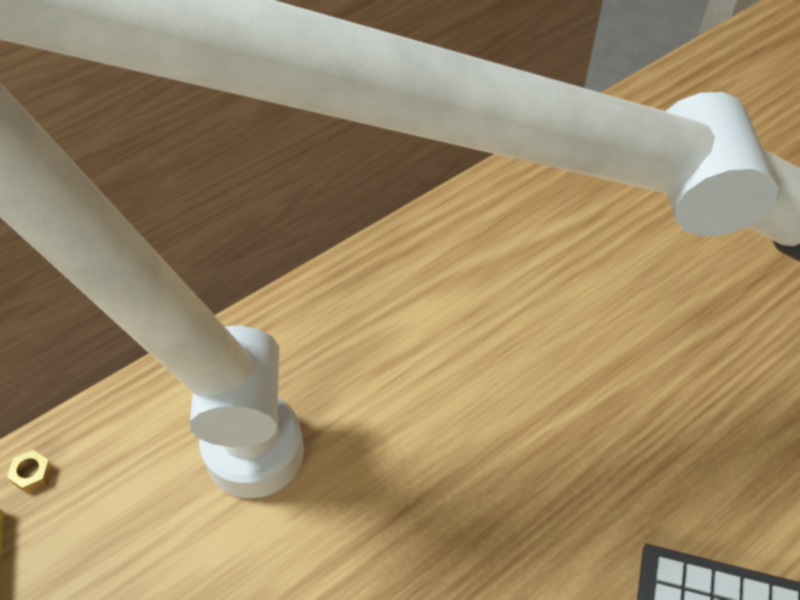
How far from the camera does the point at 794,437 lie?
2.251 ft

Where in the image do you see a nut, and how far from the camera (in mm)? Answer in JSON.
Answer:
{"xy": [24, 465], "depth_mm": 664}

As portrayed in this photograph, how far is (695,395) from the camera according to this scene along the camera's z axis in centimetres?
70.8

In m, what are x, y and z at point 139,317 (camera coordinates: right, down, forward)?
(-0.143, 0.010, 0.489)

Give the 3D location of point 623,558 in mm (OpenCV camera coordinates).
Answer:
(158, 183, 630)

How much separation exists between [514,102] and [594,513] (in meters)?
0.344

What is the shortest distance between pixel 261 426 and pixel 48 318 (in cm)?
59.3

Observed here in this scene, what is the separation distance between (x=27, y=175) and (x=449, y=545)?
385 mm

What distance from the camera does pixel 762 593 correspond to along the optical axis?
0.599 m

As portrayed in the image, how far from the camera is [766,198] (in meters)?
0.495

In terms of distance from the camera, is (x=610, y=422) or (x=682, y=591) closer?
(x=682, y=591)

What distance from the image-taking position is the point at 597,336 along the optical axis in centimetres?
74.0

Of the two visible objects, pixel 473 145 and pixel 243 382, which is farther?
pixel 243 382

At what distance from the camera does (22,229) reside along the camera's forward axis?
0.427 m

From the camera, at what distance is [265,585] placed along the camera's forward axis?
61.9 cm

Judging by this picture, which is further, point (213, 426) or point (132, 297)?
point (213, 426)

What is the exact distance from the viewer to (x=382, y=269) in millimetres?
781

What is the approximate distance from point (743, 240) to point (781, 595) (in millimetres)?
327
